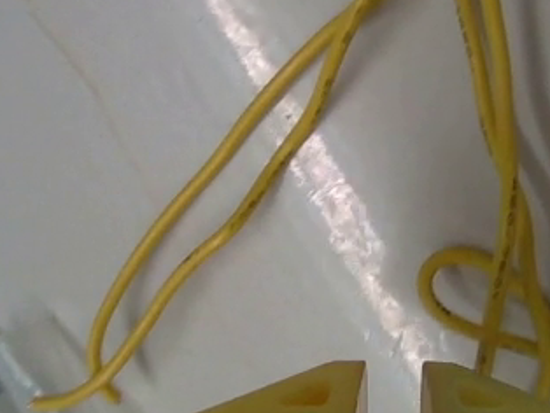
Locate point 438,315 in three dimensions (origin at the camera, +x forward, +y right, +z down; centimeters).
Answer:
(11.7, 2.8, 1.9)

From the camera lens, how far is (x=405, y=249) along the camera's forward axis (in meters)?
0.120

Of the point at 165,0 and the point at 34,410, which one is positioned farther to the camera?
the point at 34,410

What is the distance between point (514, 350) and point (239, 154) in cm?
5.9

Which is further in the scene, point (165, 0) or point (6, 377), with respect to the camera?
point (6, 377)

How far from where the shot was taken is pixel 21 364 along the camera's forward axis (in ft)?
0.506

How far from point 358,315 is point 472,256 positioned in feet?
0.082

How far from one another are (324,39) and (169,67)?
1.22 inches

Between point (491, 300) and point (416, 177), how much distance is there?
0.079 ft

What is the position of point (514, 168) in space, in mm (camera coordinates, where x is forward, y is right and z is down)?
(106, 38, -6)

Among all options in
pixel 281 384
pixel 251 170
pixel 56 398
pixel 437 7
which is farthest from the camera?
pixel 56 398

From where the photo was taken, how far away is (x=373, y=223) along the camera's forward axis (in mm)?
121

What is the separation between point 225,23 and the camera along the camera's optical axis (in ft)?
0.401

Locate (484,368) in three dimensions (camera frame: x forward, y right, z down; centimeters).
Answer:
(11.6, 3.6, 2.8)

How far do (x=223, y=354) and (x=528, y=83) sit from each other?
7.8 cm

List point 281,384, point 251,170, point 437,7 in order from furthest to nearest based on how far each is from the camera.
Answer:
point 251,170, point 437,7, point 281,384

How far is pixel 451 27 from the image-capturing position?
107mm

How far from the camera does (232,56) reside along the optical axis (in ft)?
0.405

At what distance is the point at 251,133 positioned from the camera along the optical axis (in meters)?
0.125

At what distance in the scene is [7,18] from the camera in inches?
5.48

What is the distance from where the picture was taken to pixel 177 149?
0.435 ft

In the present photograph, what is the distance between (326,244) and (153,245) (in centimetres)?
3.5
